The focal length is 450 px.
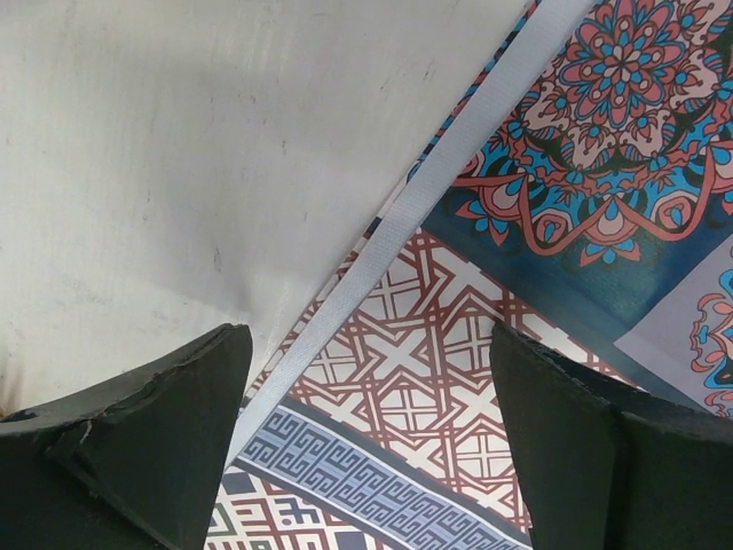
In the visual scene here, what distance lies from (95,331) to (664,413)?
0.587ft

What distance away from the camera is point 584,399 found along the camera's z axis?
0.274 feet

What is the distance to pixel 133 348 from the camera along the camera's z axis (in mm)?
170

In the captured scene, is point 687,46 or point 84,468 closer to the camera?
point 84,468

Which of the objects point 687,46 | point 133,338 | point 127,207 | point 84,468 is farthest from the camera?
point 133,338

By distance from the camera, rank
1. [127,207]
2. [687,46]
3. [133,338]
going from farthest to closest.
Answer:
1. [133,338]
2. [127,207]
3. [687,46]

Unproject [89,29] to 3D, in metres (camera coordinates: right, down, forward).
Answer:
(-0.074, -0.067, 0.119)

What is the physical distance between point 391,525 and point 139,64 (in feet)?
0.666

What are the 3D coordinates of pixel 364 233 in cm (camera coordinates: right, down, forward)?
(-0.1, -1.4, 13.9)

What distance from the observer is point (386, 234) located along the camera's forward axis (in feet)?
0.455

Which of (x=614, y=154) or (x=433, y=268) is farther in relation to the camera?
(x=433, y=268)

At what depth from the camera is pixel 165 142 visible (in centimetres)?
13.2

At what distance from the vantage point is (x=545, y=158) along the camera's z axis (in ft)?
0.407

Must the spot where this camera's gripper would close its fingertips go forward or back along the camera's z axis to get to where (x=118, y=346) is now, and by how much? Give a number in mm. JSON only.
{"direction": "forward", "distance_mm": 21}

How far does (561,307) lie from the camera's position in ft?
0.477

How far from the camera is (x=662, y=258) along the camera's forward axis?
0.441 feet

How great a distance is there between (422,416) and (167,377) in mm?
103

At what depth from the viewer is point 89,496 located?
2.66 inches

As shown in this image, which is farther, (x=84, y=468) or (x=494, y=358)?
(x=494, y=358)

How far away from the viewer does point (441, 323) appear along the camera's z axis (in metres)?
0.151

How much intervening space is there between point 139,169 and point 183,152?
1.6cm

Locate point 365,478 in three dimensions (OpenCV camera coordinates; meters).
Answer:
(0.000, 0.084, 0.190)

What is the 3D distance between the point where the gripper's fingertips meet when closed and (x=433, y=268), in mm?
31

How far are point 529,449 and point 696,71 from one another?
104 millimetres

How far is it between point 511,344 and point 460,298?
0.026m

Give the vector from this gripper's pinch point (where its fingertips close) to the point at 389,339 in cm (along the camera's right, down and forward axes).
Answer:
(0.8, 0.3, 0.6)

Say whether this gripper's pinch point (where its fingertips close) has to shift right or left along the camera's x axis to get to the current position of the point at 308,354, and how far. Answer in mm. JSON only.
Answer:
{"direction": "left", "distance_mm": 21}
